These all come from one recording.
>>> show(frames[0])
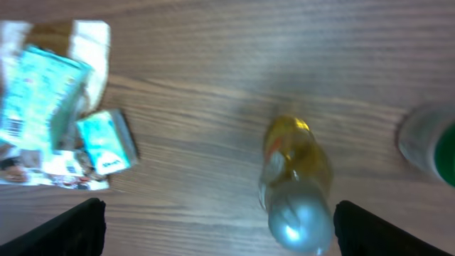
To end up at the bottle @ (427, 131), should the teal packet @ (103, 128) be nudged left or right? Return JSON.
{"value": "right"}
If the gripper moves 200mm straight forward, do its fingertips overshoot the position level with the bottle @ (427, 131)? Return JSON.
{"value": true}
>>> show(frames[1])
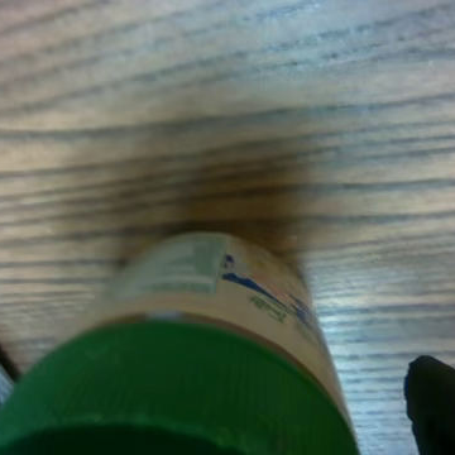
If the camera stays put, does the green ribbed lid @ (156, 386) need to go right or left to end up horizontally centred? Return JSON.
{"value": "right"}
